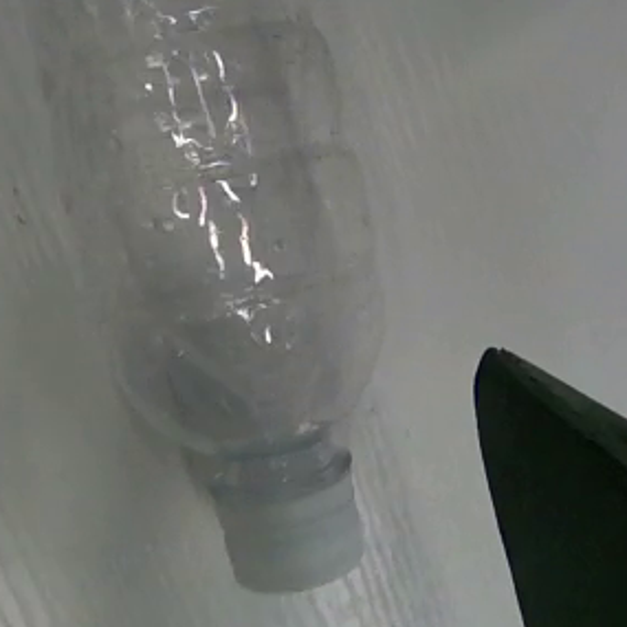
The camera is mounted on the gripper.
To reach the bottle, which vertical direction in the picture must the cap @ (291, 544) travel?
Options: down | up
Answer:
up
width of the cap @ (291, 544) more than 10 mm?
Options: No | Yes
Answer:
Yes
